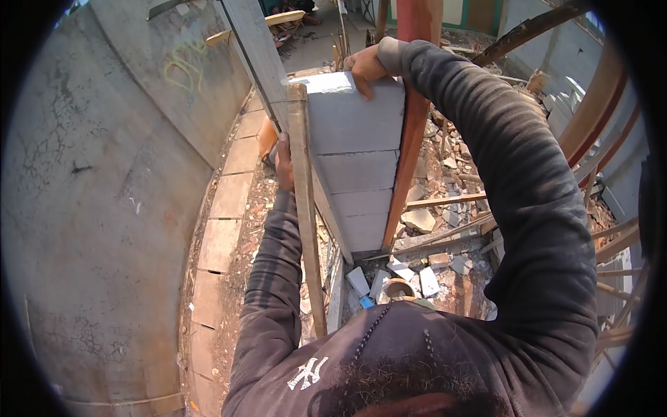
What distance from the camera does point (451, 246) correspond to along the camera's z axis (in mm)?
1458

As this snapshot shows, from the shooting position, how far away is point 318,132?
0.48m

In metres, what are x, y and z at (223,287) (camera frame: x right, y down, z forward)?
(-1.038, 0.768, 1.828)

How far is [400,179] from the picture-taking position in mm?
617

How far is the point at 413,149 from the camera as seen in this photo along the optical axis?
1.623 ft

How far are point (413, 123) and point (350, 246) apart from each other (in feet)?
3.15

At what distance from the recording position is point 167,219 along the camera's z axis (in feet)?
5.50

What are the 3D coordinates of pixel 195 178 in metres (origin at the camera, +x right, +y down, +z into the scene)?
(-1.608, -0.378, 2.205)

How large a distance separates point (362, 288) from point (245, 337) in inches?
49.40

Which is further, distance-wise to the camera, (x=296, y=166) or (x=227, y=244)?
(x=227, y=244)

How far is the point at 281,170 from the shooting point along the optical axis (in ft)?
1.36

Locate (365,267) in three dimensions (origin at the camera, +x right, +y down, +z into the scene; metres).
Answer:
(0.270, 0.424, 1.527)

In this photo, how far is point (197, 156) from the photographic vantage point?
2.28 metres

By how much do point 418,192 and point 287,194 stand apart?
143.9cm

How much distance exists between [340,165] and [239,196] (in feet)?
6.72

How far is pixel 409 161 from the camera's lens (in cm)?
53.2

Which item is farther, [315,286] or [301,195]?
[315,286]

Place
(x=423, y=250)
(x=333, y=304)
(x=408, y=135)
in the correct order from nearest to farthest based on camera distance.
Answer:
(x=408, y=135) → (x=333, y=304) → (x=423, y=250)

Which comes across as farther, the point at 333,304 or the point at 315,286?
the point at 333,304

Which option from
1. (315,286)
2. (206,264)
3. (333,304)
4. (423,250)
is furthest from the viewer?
(206,264)

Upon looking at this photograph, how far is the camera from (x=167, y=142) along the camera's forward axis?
1.82m

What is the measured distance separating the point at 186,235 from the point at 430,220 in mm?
2470

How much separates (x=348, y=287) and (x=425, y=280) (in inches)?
22.33
